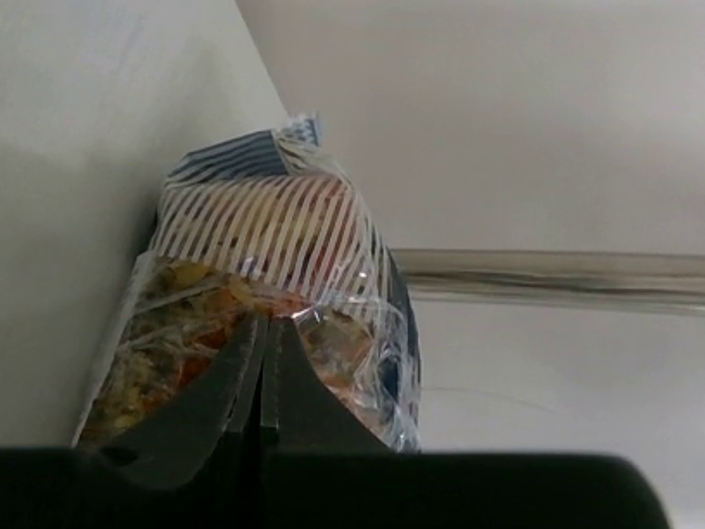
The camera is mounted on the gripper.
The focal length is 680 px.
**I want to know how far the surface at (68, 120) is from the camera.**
Approx. 15.8 cm.

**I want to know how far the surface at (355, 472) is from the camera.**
Approx. 3.3 cm.

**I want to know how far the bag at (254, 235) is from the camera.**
Approx. 17.2 cm.

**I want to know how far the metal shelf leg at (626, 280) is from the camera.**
Approx. 29.5 cm.

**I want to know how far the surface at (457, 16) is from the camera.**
Approx. 36.4 cm.

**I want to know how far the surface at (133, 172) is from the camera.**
Approx. 18.8 cm.

